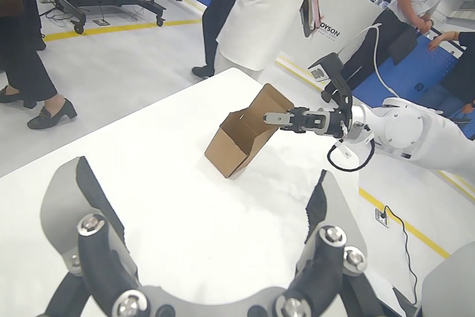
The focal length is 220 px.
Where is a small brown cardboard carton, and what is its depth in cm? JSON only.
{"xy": [243, 132], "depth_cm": 47.8}
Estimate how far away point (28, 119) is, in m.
1.08
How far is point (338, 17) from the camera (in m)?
2.52
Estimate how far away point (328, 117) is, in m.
0.40
